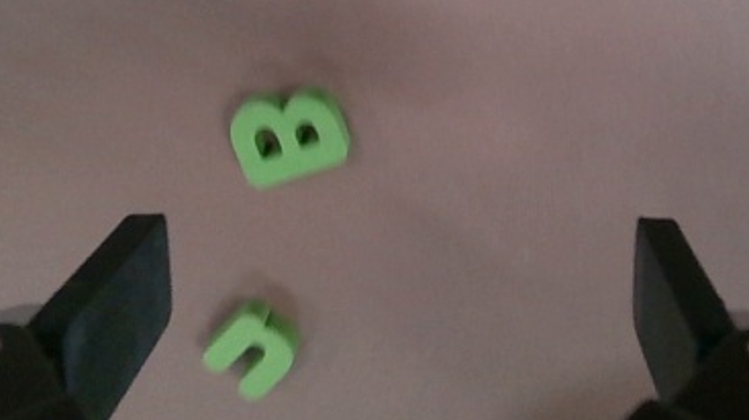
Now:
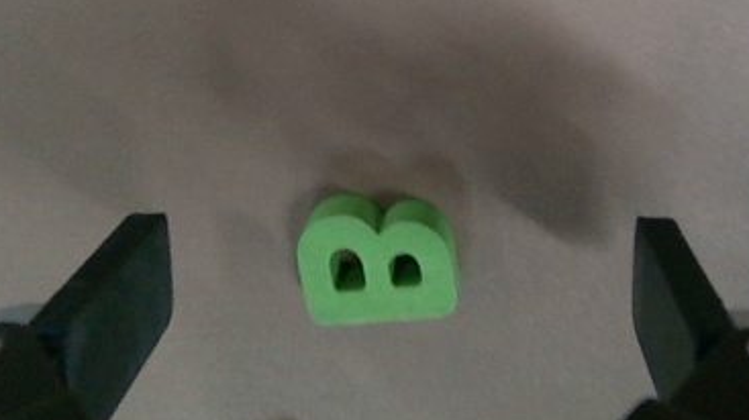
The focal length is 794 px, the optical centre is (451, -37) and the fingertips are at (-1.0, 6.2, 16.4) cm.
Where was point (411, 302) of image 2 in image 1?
[315, 157]
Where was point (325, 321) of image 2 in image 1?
[259, 183]
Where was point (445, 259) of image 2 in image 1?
[334, 122]
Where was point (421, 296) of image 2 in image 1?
[321, 151]
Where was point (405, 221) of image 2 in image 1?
[301, 99]
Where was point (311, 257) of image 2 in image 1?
[241, 138]
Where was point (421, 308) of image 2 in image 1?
[322, 160]
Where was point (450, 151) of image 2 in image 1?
[328, 52]
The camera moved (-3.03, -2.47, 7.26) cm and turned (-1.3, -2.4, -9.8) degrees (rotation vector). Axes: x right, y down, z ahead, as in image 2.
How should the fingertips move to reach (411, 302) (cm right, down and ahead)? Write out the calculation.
In image 1: (315, 157)
Lens distortion: small
Without the rotation = (315, 157) rotated by (1.3, 2.4, 9.8) degrees = (320, 114)
Parallax in y = 114 - 302 = -188 px
Pixels from centre = 114 - (-37) = 151 px
Depth = (focal length × move down - pixels from centre × move ahead) / parallax = (794 × (-2.47) - 151 × 7.26) / (-188) = (-1961.18 - 1096.26) / (-188) = -3057.44 / (-188) = 16.3 cm
Right of the camera = (x - centre x) × depth / focal length = (411 - 451) × 16.3 / 794 = -0.8 cm
Down from the camera = (y - centre y) × depth / focal length = (302 - (-37)) × 16.3 / 794 = 7.0 cm
Offset = (right, down, depth) - fingertips = (-0.8, 7.0, 16.3) - (-1.0, 6.2, 16.4) = (0.2, 0.8, -0.1) cm
Between the fingers? yes
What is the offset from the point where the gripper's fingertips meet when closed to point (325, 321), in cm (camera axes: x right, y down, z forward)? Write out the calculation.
In image 1: (259, 183)
Lens distortion: small
Without the rotation = (259, 183) rotated by (1.3, 2.4, 9.8) degrees = (262, 129)
Parallax in y = 129 - 321 = -192 px
Pixels from centre = 129 - (-37) = 166 px
Depth = (focal length × move down - pixels from centre × move ahead) / parallax = (794 × (-2.47) - 166 × 7.26) / (-192) = (-1961.18 - 1205.16) / (-192) = -3166.34 / (-192) = 16.5 cm
Right of the camera = (x - centre x) × depth / focal length = (325 - 451) × 16.5 / 794 = -2.6 cm
Down from the camera = (y - centre y) × depth / focal length = (321 - (-37)) × 16.5 / 794 = 7.4 cm
Offset = (right, down, depth) - fingertips = (-2.6, 7.4, 16.5) - (-1.0, 6.2, 16.4) = (-1.6, 1.2, 0.1) cm
Between the fingers? maybe
